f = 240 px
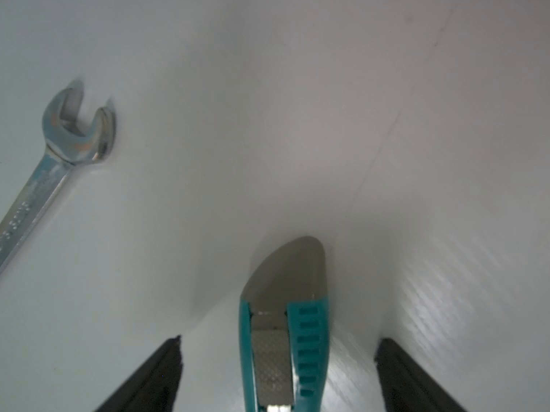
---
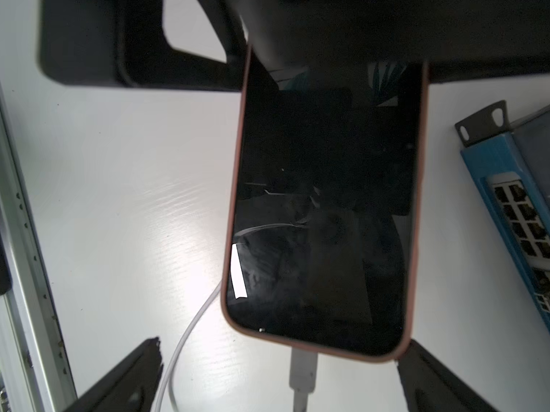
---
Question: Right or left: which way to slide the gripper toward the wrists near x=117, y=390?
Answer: Left

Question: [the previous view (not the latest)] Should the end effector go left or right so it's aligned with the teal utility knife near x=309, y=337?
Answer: Right

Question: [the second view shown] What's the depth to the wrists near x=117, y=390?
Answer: Roughly 7.2 centimetres

